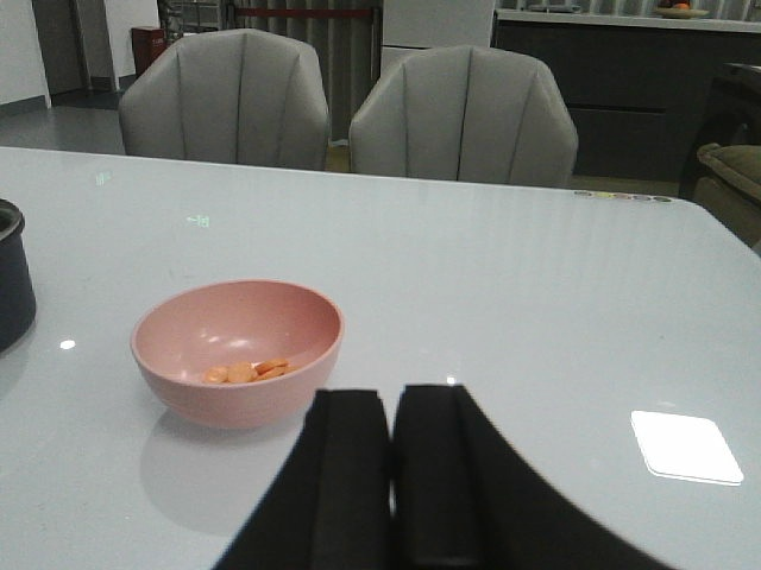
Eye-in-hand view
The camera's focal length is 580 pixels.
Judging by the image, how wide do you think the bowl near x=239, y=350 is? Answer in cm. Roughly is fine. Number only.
12
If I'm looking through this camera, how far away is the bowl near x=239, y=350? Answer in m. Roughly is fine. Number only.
0.43
